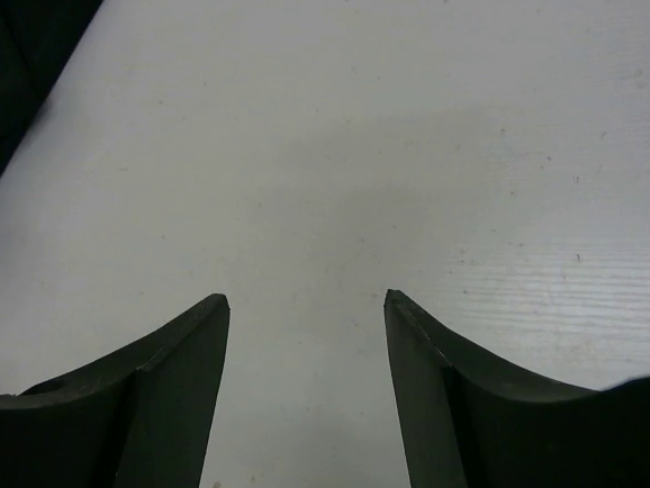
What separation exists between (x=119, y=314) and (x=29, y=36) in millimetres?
304

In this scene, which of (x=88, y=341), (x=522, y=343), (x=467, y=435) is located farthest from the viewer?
(x=88, y=341)

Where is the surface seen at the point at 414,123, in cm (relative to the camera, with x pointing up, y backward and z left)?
(7.7, -28.4, -5.7)

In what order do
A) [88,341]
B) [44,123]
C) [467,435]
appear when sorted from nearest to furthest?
[467,435], [88,341], [44,123]

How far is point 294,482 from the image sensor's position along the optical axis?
244 mm

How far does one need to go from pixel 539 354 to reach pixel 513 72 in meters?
0.168

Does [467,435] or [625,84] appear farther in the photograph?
[625,84]

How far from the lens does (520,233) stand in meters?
0.242

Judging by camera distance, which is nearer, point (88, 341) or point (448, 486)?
point (448, 486)

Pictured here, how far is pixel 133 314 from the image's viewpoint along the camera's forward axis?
31.5 cm

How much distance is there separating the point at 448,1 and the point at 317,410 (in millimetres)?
280

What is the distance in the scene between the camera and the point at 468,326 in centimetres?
23.7

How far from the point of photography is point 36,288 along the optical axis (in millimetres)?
357

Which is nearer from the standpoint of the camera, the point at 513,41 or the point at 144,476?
the point at 144,476

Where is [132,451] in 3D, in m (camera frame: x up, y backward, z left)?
(-0.035, -0.075, 0.033)

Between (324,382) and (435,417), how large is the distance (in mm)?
176

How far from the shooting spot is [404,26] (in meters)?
0.309

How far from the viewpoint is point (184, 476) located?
10.2 centimetres

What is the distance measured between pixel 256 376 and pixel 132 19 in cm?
36.1

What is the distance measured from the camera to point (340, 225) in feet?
0.919

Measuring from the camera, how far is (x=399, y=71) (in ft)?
0.980

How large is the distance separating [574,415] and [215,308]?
0.104 meters

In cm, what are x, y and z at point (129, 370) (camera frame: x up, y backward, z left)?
(-2.4, -8.4, 3.7)
